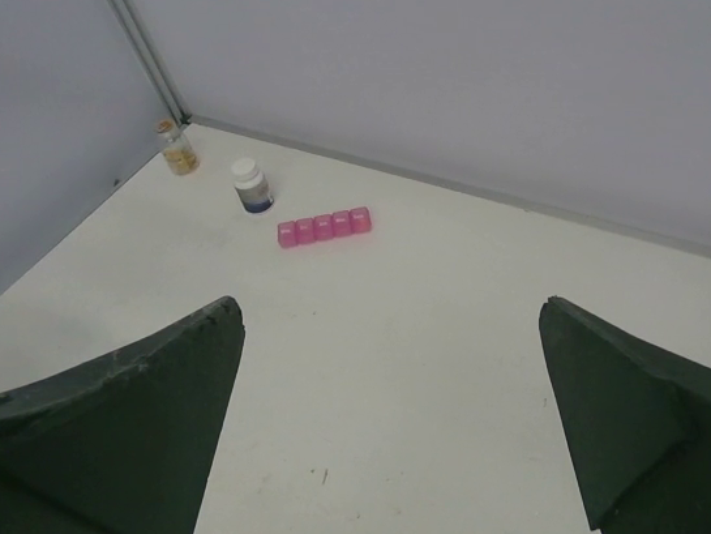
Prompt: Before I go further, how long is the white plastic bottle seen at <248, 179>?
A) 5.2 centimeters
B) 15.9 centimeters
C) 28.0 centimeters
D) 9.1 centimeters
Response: D) 9.1 centimeters

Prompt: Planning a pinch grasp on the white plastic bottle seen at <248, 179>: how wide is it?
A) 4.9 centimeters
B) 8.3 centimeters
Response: A) 4.9 centimeters

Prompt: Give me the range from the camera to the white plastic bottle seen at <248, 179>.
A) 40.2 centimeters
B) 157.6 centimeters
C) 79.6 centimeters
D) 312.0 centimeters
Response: C) 79.6 centimeters

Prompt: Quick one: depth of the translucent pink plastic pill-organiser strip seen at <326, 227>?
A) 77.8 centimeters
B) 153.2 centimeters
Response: A) 77.8 centimeters

